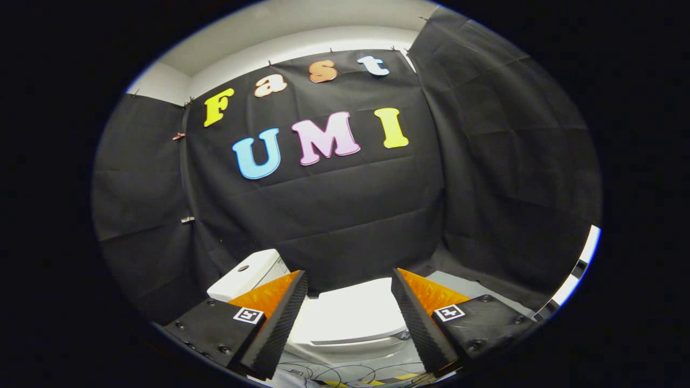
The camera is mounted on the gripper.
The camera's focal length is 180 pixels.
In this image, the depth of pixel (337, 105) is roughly 876 mm.
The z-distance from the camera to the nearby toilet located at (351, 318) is 426 mm.
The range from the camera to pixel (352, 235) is 916 mm.
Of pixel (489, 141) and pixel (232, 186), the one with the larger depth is pixel (232, 186).
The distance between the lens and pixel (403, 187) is 921 mm.
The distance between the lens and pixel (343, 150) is 889 mm.
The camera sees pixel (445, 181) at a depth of 929 mm.
